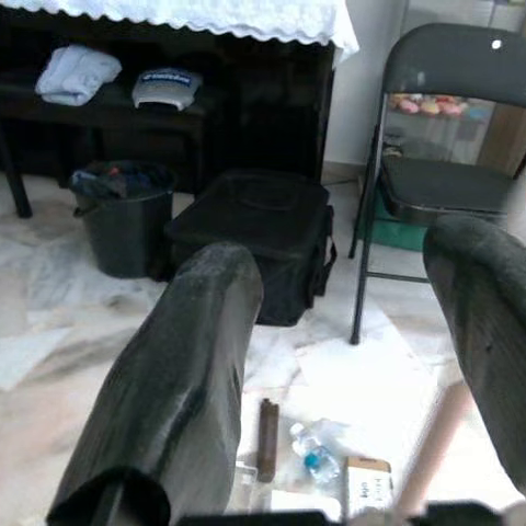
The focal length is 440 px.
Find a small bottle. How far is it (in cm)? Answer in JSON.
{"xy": [308, 446], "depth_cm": 84.2}
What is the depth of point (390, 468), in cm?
80.9
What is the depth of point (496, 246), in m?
0.077
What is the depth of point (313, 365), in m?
1.038
